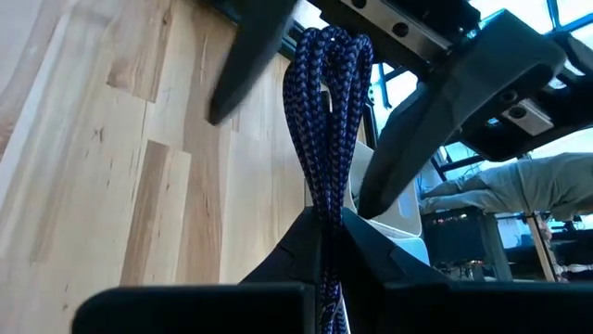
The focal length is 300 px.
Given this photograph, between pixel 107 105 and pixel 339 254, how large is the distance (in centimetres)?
26.3

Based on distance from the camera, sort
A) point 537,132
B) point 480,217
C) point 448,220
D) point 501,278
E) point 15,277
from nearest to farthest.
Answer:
point 537,132, point 15,277, point 501,278, point 480,217, point 448,220

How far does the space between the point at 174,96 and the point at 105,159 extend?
0.324ft

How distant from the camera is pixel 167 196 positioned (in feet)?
0.902

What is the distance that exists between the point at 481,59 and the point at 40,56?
30.2cm

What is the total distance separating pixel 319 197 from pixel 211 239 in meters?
0.238

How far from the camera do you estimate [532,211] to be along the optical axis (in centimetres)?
217.5

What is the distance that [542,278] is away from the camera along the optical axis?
2.193 m

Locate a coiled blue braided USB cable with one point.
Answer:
(326, 102)

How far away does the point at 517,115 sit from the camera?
13.7cm

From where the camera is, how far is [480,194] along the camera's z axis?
7.918ft

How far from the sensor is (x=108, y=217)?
23.5 centimetres

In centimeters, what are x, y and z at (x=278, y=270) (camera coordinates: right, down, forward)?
(-0.5, 2.1, 6.3)

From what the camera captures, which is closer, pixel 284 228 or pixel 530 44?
pixel 530 44

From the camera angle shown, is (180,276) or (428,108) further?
(180,276)

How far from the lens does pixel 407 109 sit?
114mm

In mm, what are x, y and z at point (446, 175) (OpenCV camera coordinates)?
(1562, 92, 3255)

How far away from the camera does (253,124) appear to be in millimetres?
387
